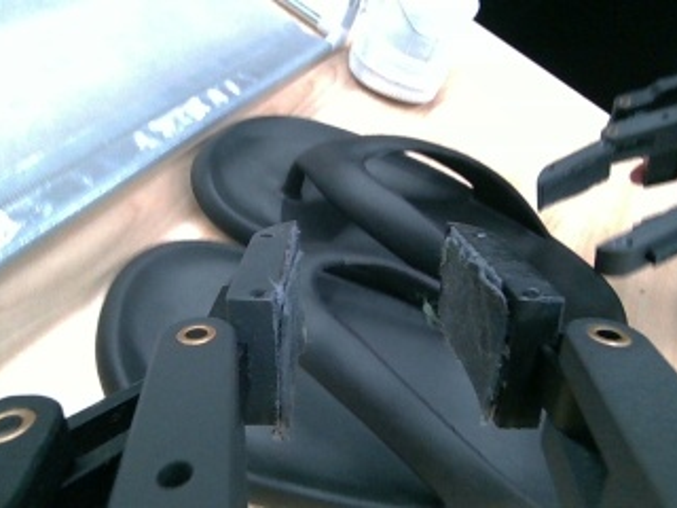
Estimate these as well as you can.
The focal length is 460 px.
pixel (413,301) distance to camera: 24 centimetres
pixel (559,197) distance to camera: 25 centimetres
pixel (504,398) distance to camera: 8 centimetres
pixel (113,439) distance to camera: 7 centimetres
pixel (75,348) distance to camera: 21 centimetres
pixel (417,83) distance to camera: 36 centimetres
